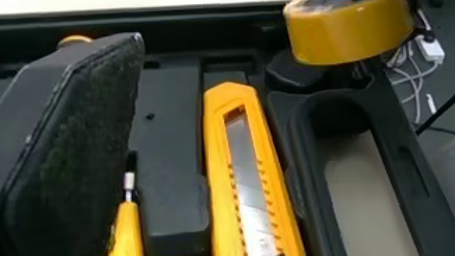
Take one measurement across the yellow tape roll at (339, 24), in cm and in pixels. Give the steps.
Real size ≈ 4.7 cm
Endpoints: (290, 35), (408, 10)
Apparent size = √((408 - 290)² + (35 - 10)²) = 121 px
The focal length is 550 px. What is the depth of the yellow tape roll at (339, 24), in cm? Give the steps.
Depth = focal length × real size / apparent size = 550 × 4.7 / 121 = 21.4 cm
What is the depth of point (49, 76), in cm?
7.0
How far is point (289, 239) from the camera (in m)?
0.19
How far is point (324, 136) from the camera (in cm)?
24.6
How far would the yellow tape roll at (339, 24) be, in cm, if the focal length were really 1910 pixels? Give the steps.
Depth = focal length × real size / apparent size = 1910 × 4.7 / 121 = 74.2 cm
